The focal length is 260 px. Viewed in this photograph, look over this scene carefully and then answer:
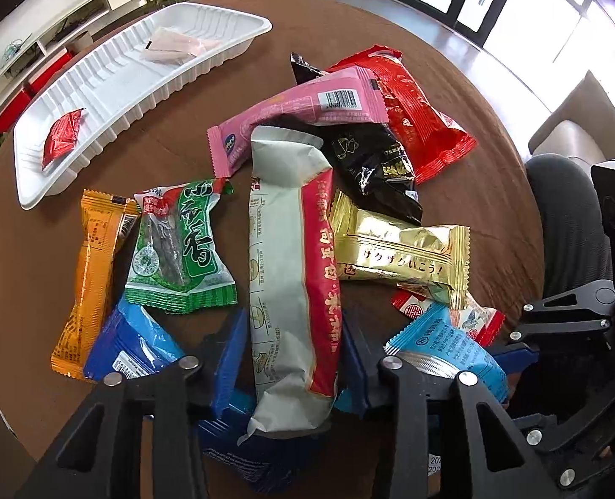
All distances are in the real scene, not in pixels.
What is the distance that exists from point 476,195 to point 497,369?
144mm

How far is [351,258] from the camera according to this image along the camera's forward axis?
14.1cm

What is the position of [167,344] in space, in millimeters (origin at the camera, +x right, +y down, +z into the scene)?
(-66, 46, 106)

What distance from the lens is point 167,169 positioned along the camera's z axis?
16.3 centimetres

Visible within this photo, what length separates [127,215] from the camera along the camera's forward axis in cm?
13.0

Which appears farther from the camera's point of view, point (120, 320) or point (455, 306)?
point (455, 306)

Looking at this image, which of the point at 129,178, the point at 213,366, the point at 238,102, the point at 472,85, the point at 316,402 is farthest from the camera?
the point at 472,85

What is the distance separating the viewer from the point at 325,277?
0.105 meters

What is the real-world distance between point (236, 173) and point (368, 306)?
4.70 inches

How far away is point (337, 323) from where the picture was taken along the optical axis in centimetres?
10.0

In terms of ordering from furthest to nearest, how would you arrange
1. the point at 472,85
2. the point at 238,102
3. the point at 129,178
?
the point at 472,85 > the point at 238,102 > the point at 129,178

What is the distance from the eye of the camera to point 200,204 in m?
0.138

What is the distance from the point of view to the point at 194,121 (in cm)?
17.6

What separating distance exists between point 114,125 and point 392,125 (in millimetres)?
216

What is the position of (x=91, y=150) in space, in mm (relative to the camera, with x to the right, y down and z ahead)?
(-173, -81, 146)

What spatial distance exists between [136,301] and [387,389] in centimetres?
12.4

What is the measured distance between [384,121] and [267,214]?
9.5cm

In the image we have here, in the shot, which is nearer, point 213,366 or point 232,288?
point 213,366

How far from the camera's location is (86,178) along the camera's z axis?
0.156 metres

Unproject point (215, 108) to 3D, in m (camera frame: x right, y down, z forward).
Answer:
(-0.073, -0.114, 0.181)

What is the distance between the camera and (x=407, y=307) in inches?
5.88

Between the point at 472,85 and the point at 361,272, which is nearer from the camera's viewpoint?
the point at 361,272

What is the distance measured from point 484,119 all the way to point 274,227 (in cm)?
26.2
